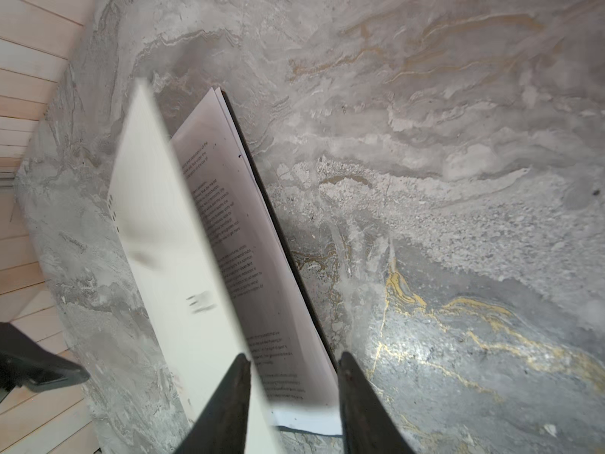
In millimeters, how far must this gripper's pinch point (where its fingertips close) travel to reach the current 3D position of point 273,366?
182

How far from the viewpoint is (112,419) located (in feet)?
1.792

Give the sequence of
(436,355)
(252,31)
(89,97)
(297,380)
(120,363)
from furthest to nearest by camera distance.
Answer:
(120,363)
(89,97)
(297,380)
(252,31)
(436,355)

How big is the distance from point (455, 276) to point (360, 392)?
4.64 inches

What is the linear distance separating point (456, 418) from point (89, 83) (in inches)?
20.71

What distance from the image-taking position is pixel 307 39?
17.7 centimetres

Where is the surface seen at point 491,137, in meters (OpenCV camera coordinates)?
(0.101, -0.045, 0.139)

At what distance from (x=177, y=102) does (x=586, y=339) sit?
34.5 cm

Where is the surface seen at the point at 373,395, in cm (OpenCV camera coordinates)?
(2.0, 4.4, 7.2)

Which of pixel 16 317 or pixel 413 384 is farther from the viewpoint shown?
pixel 16 317

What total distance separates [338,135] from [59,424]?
3.169 feet

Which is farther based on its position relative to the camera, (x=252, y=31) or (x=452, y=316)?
(x=252, y=31)

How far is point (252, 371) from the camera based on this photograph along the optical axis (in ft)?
0.266

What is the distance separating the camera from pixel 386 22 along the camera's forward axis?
0.498 feet

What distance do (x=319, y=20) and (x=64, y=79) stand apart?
16.97 inches

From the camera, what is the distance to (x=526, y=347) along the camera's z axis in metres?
0.150

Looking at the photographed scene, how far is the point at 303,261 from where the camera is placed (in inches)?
8.48

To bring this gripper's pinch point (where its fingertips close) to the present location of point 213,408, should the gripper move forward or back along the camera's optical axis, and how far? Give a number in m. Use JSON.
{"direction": "back", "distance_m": 0.028}

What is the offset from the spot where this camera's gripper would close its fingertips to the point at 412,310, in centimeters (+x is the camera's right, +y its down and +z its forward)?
(7.9, 0.5, 8.3)

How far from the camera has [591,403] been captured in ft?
0.464

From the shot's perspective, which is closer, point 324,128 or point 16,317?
point 324,128

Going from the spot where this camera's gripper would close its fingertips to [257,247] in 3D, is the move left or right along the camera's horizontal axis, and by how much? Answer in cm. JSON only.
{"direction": "left", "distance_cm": 3.8}

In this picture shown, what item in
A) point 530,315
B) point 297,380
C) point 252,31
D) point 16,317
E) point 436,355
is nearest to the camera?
point 530,315

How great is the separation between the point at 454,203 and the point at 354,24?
0.122m

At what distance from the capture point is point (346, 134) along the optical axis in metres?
0.176

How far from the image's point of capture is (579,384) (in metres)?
0.142

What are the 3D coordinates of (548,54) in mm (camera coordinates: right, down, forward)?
(116, -76, 123)
